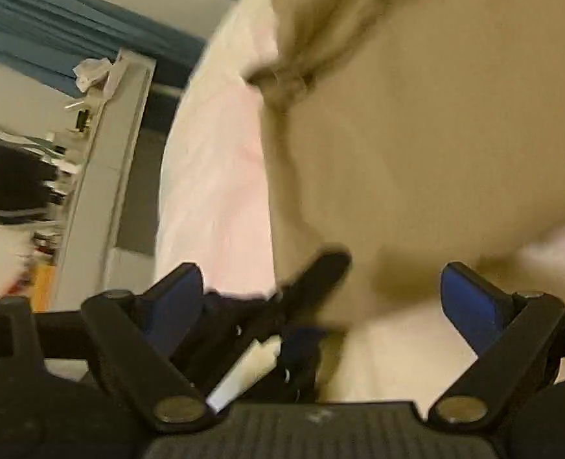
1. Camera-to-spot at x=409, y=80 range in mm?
240 millimeters
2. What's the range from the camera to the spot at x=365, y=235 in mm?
240 millimeters
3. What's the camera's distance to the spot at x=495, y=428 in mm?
59 millimeters
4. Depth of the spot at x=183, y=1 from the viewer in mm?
1659 millimeters
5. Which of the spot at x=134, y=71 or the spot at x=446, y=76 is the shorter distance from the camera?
the spot at x=446, y=76
